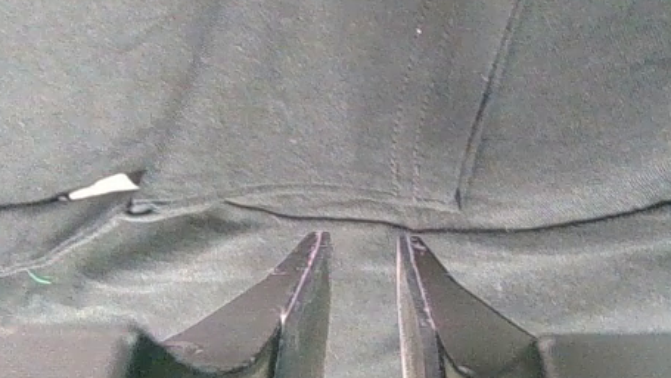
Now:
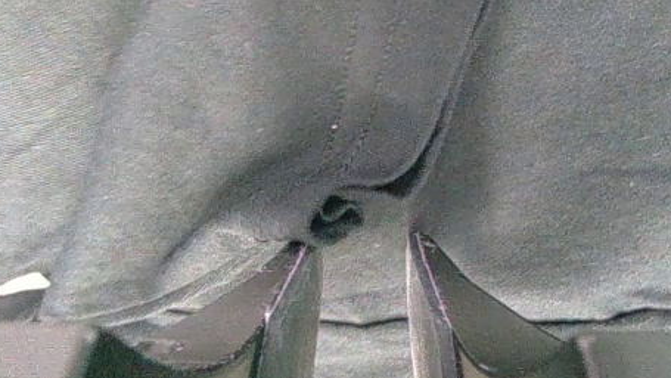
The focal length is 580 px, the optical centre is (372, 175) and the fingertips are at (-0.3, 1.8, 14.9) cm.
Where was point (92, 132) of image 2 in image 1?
[198, 29]
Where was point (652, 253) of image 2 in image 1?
out of view
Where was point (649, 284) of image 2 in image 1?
out of view
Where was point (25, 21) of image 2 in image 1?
out of view
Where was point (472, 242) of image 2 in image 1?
[526, 150]
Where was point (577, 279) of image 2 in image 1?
[622, 168]
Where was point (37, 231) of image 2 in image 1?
[135, 127]
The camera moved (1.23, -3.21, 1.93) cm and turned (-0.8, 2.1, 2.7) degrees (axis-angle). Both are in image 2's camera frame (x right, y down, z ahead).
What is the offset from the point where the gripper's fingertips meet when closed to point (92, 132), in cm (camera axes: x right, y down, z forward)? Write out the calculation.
In image 1: (198, 29)
Lens distortion: small
Corrected for the turn = (198, 29) rotated by (0.8, -2.1, -2.7) degrees = (167, 28)
Disparity in y = 28 - 132 = -104 px
Pixels from centre = 28 - 175 = -147 px
Depth = (focal length * move down - pixels from centre * move ahead) / disparity = (580 * (-3.21) - (-147) * 1.93) / (-104) = (-1861.8 - (-283.71)) / (-104) = -1578.09 / (-104) = 15.2 cm
Right of the camera = (x - centre x) * depth / focal length = (92 - 372) * 15.2 / 580 = -7.3 cm
Down from the camera = (y - centre y) * depth / focal length = (132 - 175) * 15.2 / 580 = -1.1 cm
From the fingertips = (right, down, depth) - fingertips = (-7.3, -1.1, 15.2) - (-0.3, 1.8, 14.9) = (-7.0, -2.9, 0.3) cm
Between the fingers? no
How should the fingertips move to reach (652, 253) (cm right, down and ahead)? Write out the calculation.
In image 1: out of view, so can't triangulate
Depth ~ 13.0 cm
Right of the camera = (x - centre x) * depth / focal length = (652 - 372) * 13.0 / 580 = 6.3 cm
Down from the camera = (y - centre y) * depth / focal length = (253 - 175) * 13.0 / 580 = 1.7 cm
From the fingertips = (right, down, depth) - fingertips = (6.3, 1.7, 13.0) - (-0.3, 1.8, 14.9) = (6.6, -0.1, -1.9) cm
Between the fingers? no
